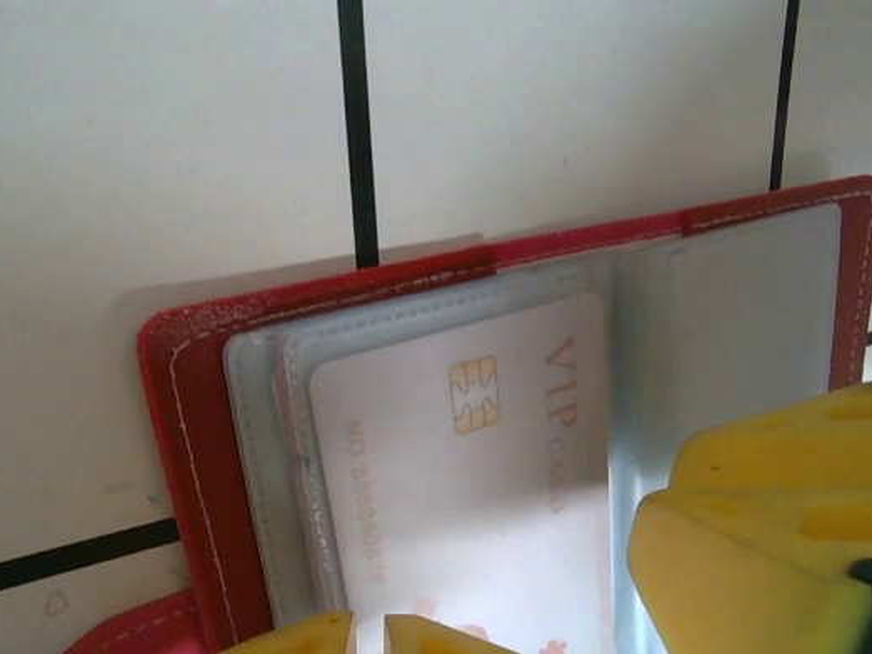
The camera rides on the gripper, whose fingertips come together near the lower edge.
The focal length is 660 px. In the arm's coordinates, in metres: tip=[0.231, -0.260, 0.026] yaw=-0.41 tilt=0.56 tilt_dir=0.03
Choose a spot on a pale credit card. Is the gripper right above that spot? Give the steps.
Pale credit card: at (481, 484)
Spot straight below the gripper: (345, 619)
Offset right in the image ≈ 0.024 m
Offset up in the image ≈ 0.017 m
Image right, in the arm's axes = (cos(yaw), sin(yaw)) = (cos(-0.41), sin(-0.41)) = (0.917, -0.399)
Image up, in the arm's axes = (-sin(yaw), cos(yaw)) = (0.399, 0.917)
Move = offset right × image right + offset up × image up = 0.024 × (0.917, -0.399) + 0.017 × (0.399, 0.917) = (0.029, 0.006) m
Target = tip + move = (0.231, -0.260) + (0.029, 0.006) = (0.260, -0.254) m
Distance to move = √(0.029² + 0.006²) = 0.030 m
Lined up (within 0.02 m)? 0.030 ≥ 0.02, so no
